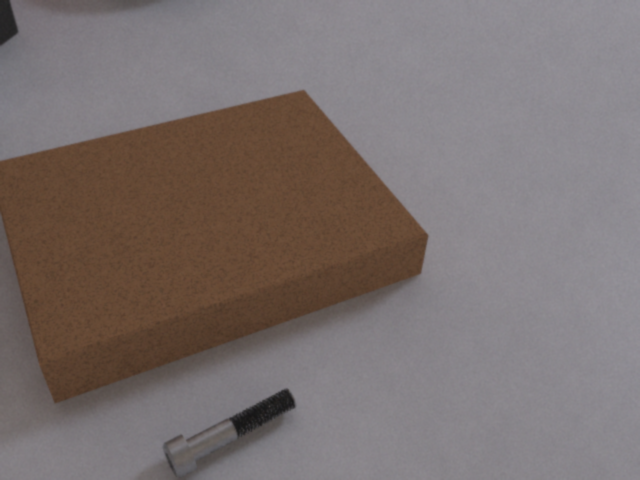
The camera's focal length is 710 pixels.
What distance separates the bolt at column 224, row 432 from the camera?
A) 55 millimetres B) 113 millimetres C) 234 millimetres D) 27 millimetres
C)
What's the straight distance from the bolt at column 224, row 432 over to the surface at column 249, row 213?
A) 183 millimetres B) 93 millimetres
B)
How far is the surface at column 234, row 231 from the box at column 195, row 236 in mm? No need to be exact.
15 millimetres
